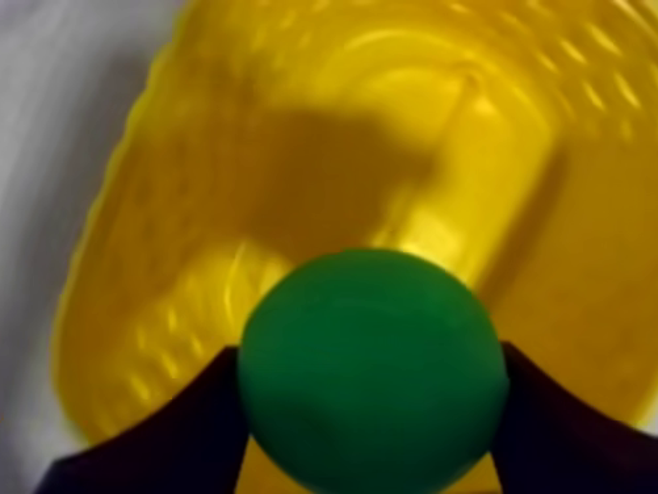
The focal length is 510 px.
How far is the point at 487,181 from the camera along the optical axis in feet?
0.785

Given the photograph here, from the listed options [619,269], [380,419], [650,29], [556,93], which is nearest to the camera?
[380,419]

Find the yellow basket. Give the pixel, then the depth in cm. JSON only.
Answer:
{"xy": [629, 263], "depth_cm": 17.1}

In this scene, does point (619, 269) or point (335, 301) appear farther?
point (619, 269)

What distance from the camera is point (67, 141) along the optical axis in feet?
0.835

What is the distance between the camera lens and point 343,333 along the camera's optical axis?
105 millimetres

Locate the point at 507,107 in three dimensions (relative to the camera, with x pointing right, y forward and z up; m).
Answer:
(0.087, 0.233, 0.070)

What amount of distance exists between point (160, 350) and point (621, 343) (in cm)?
18.6

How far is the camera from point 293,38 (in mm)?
208

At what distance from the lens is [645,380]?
142 millimetres

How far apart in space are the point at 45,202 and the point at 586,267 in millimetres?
282

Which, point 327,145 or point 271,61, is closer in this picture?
point 271,61

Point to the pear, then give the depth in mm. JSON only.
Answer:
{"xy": [373, 371], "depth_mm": 101}

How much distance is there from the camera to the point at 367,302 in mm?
108

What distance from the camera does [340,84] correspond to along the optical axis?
23.8 centimetres

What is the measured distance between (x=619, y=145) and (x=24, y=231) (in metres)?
0.316

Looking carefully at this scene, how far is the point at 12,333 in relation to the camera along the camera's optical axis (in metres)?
0.272

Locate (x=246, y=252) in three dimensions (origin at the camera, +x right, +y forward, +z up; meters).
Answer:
(-0.041, 0.248, -0.003)

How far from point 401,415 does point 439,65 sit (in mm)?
187
